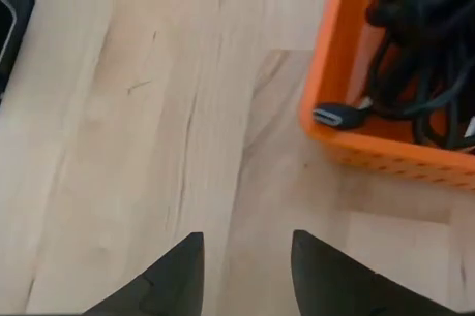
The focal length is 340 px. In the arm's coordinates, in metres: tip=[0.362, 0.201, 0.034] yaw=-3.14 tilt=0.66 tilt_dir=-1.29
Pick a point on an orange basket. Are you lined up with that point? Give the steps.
Orange basket: at (409, 155)
Going straight down, the gripper lands at: (261, 255)
Error right in the picture ~ 0.047 m
Error up in the picture ~ 0.023 m
Picture right, in the arm's axes = (cos(yaw), sin(yaw)) = (cos(-3.14), sin(-3.14)) = (-1.000, -0.002)
Picture up, in the arm's axes = (-sin(yaw), cos(yaw)) = (0.002, -1.000)
Move = error right * picture right + error up * picture up = 0.047 * (-1.000, -0.002) + 0.023 * (0.002, -1.000) = (-0.047, -0.023) m
New position = tip + move = (0.362, 0.201) + (-0.047, -0.023) = (0.315, 0.178) m
Length of the move = sqrt((-0.047)**2 + (-0.023)**2) = 0.052 m
Lined up (within 0.02 m)? 0.052 >= 0.02, so no
